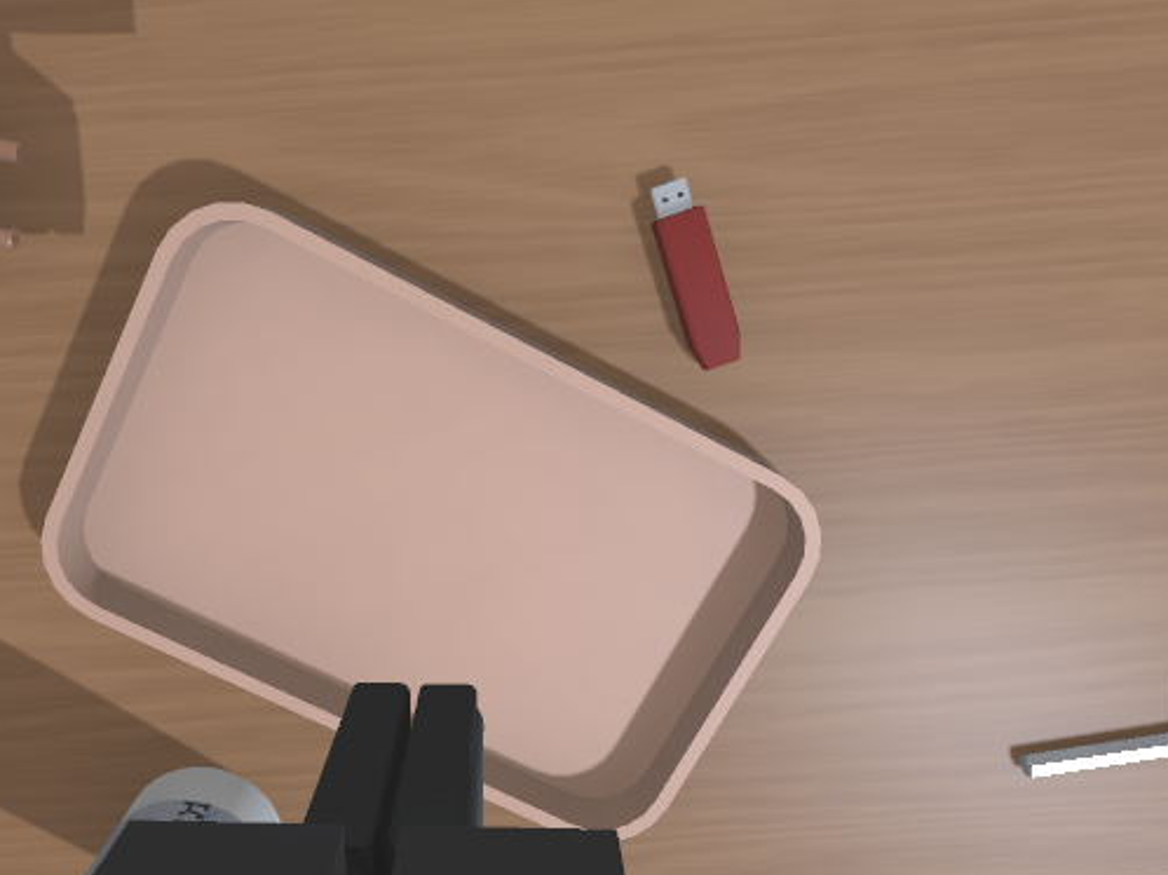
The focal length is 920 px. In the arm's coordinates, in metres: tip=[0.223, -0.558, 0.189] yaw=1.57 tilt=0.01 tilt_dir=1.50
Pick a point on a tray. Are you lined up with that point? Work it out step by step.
Tray: pixel (420, 517)
Going straight down, the gripper lands at: (464, 498)
Offset right in the image ≈ -0.010 m
Offset up in the image ≈ -0.005 m
Image right, in the arm's axes = (cos(yaw), sin(yaw)) = (cos(1.57), sin(1.57)) = (0.001, 1.000)
Image up, in the arm's axes = (-sin(yaw), cos(yaw)) = (-1.000, 0.001)
Move = offset right * image right + offset up * image up = -0.010 * (0.001, 1.000) + (-0.005) * (-1.000, 0.001) = (0.005, -0.010) m
New position = tip + move = (0.223, -0.558) + (0.005, -0.010) = (0.228, -0.568) m
Length of the move = sqrt(0.005^2 + (-0.010)^2) = 0.011 m
Lined up (within 0.02 m)? 0.011 < 0.02, so yes
